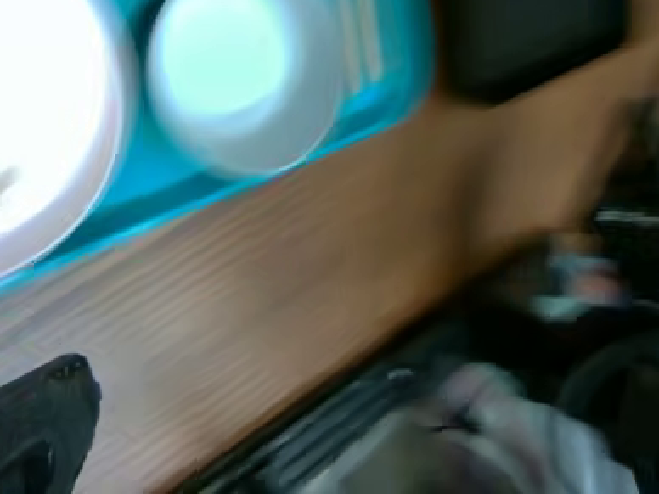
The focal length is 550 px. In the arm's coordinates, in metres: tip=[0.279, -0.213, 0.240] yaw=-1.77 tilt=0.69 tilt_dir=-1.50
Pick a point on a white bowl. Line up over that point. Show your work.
White bowl: at (245, 43)
Going straight down, the gripper lands at: (65, 151)
Error right in the picture ~ 0.103 m
Error up in the picture ~ 0.050 m
Picture right, in the arm's axes = (cos(yaw), sin(yaw)) = (cos(-1.77), sin(-1.77)) = (-0.198, -0.980)
Picture up, in the arm's axes = (-sin(yaw), cos(yaw)) = (0.980, -0.198)
Move = error right * picture right + error up * picture up = 0.103 * (-0.198, -0.980) + 0.050 * (0.980, -0.198) = (0.029, -0.111) m
New position = tip + move = (0.279, -0.213) + (0.029, -0.111) = (0.308, -0.324) m
Length of the move = sqrt(0.029**2 + (-0.111)**2) = 0.115 m
Lined up before moving (within 0.02 m)? 0.115 >= 0.02, so no
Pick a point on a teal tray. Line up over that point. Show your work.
Teal tray: at (162, 187)
Going straight down, the gripper lands at: (65, 151)
Error right in the picture ~ 0.049 m
Error up in the picture ~ -0.029 m
Picture right, in the arm's axes = (cos(yaw), sin(yaw)) = (cos(-1.77), sin(-1.77)) = (-0.198, -0.980)
Picture up, in the arm's axes = (-sin(yaw), cos(yaw)) = (0.980, -0.198)
Move = error right * picture right + error up * picture up = 0.049 * (-0.198, -0.980) + (-0.029) * (0.980, -0.198) = (-0.038, -0.042) m
New position = tip + move = (0.279, -0.213) + (-0.038, -0.042) = (0.241, -0.255) m
Length of the move = sqrt((-0.038)**2 + (-0.042)**2) = 0.057 m
Lined up before moving (within 0.02 m)? 0.057 >= 0.02, so no
